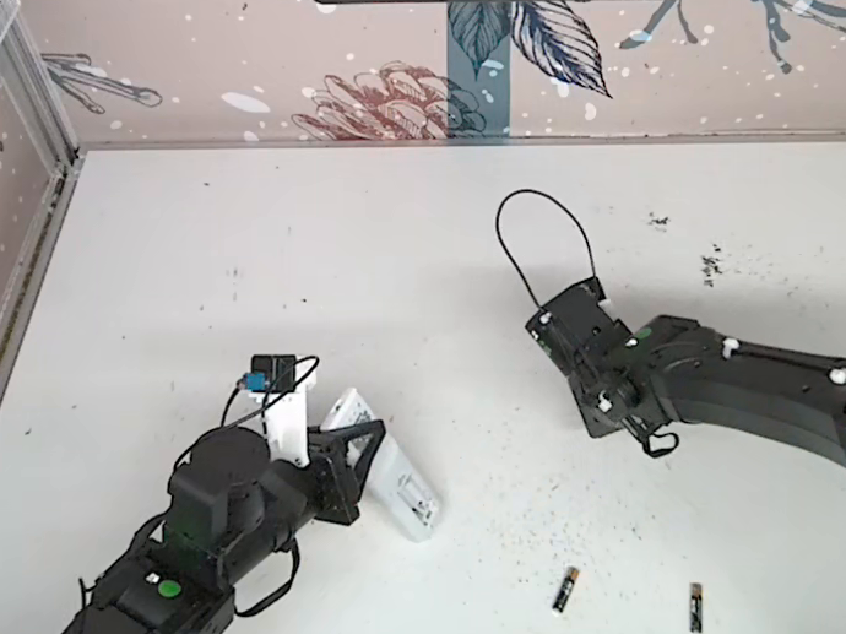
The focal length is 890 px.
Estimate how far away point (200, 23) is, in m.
1.154
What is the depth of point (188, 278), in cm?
111.0
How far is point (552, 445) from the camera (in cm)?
95.4
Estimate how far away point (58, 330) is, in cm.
106.8
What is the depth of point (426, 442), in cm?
95.1
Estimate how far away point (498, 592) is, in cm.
85.5
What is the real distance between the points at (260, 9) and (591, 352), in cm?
65.3
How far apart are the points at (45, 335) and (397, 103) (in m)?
0.545
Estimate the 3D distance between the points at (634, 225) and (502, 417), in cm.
32.9
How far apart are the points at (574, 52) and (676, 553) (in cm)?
64.4
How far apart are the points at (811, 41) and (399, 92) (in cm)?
55.2
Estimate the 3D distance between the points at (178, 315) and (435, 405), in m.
0.334
